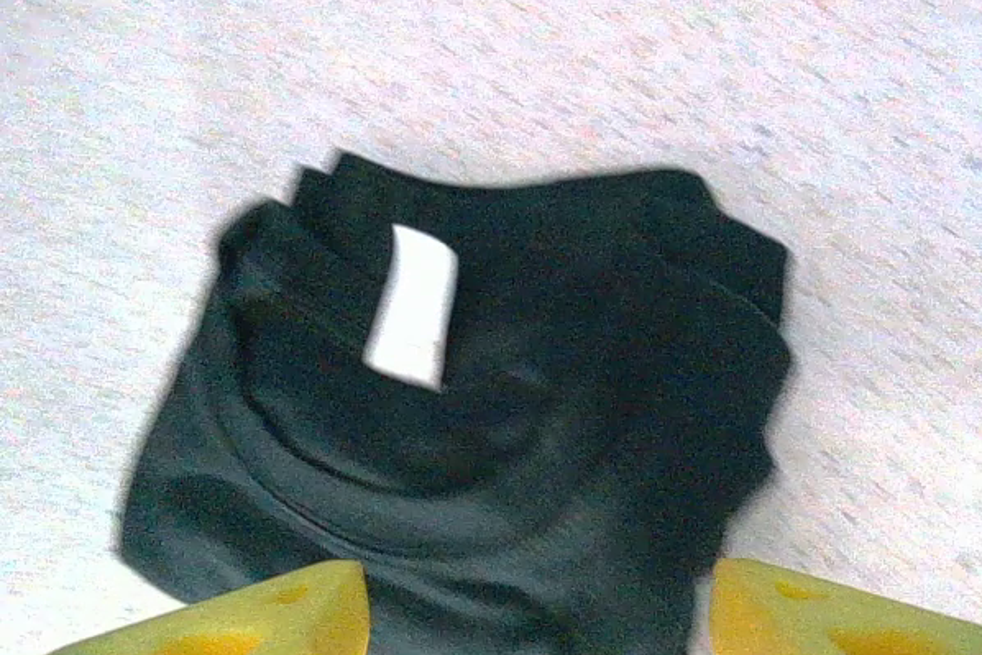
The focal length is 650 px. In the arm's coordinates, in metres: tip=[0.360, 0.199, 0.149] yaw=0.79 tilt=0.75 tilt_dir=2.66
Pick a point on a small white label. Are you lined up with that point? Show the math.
Small white label: pixel (411, 327)
Spot straight below the gripper: (612, 562)
Offset right in the picture: about -0.062 m
Offset up in the picture: about 0.068 m
Picture right, in the arm's axes = (cos(yaw), sin(yaw)) = (cos(0.79), sin(0.79)) = (0.704, 0.710)
Picture up, in the arm's axes = (-sin(yaw), cos(yaw)) = (-0.710, 0.704)
Move = offset right * picture right + offset up * picture up = -0.062 * (0.704, 0.710) + 0.068 * (-0.710, 0.704) = (-0.092, 0.004) m
Target = tip + move = (0.360, 0.199) + (-0.092, 0.004) = (0.268, 0.203) m
Distance to move = sqrt((-0.092)^2 + 0.004^2) = 0.092 m
Lined up (within 0.02 m)? 0.092 >= 0.02, so no
